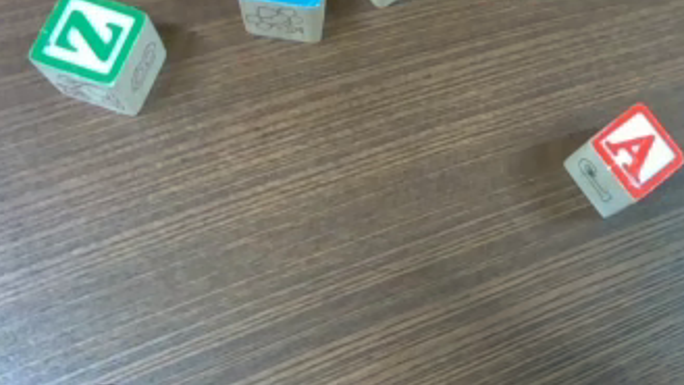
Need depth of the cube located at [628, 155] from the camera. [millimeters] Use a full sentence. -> From the viewpoint of this photo, the cube located at [628, 155] is 238 millimetres away.
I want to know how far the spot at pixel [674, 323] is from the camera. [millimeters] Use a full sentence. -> In camera coordinates, the spot at pixel [674, 323] has a depth of 252 millimetres.
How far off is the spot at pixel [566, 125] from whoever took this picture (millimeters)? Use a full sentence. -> The spot at pixel [566, 125] is at a depth of 272 millimetres.
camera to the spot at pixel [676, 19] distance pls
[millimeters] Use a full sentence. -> The spot at pixel [676, 19] appears at a camera distance of 286 millimetres.
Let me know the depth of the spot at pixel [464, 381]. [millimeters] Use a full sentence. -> The distance from the camera to the spot at pixel [464, 381] is 248 millimetres.
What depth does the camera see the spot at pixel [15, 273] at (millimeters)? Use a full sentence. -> In this image, the depth of the spot at pixel [15, 273] is roughly 257 millimetres.
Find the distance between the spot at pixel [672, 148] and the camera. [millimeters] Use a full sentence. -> The distance from the camera to the spot at pixel [672, 148] is 239 millimetres.
